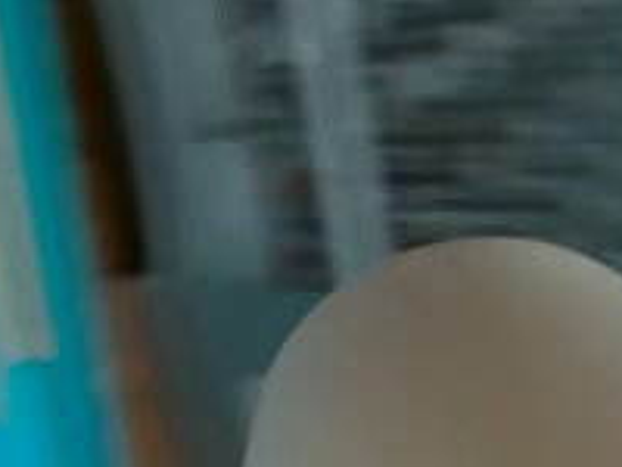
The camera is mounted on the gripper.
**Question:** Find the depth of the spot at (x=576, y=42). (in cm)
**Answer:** 62.7 cm

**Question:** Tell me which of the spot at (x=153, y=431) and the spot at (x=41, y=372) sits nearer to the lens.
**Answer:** the spot at (x=41, y=372)

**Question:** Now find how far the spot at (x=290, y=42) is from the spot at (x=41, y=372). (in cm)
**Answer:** 13.5 cm

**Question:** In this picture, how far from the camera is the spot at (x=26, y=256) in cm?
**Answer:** 32.2 cm

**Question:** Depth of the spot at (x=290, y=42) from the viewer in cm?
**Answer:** 30.2 cm

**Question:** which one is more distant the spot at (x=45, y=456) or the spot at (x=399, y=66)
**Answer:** the spot at (x=399, y=66)

